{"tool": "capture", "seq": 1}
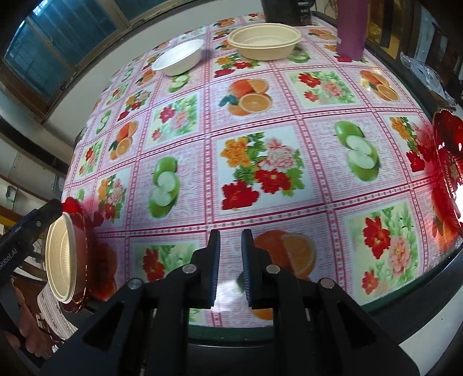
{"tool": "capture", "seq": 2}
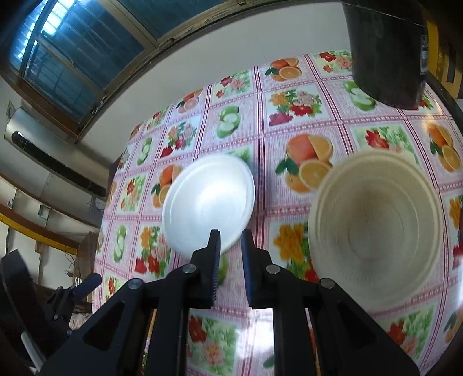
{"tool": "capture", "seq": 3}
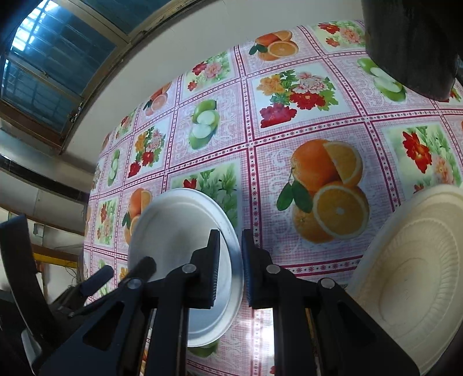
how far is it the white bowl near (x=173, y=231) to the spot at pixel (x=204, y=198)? 2.7 inches
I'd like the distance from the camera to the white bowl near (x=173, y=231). 6.8 inches
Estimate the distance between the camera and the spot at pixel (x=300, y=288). 2.7 inches
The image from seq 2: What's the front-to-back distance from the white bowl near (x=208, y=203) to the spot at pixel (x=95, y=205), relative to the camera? 58.3 inches
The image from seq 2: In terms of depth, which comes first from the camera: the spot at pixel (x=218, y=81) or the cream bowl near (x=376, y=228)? The cream bowl near (x=376, y=228)
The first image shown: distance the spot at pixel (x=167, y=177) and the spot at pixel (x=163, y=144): 2.4 inches
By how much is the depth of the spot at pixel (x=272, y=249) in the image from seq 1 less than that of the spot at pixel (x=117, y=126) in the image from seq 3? 9.1 inches
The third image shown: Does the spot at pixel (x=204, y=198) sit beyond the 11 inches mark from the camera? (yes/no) No
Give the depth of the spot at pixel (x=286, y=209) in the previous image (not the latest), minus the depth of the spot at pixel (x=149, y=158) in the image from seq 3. -2.5 inches
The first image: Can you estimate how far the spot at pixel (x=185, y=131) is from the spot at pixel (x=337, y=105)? 8.8 inches
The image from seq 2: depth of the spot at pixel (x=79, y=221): 55.7 inches
